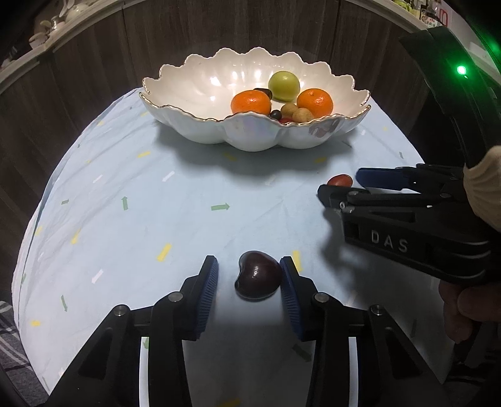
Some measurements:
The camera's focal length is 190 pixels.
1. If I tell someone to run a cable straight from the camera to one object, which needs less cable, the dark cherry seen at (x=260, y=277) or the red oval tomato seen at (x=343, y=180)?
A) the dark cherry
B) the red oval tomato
A)
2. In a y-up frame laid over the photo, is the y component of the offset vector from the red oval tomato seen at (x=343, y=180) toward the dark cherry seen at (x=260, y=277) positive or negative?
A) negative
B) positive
A)
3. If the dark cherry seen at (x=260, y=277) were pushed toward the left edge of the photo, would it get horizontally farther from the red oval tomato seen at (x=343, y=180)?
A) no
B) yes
B)
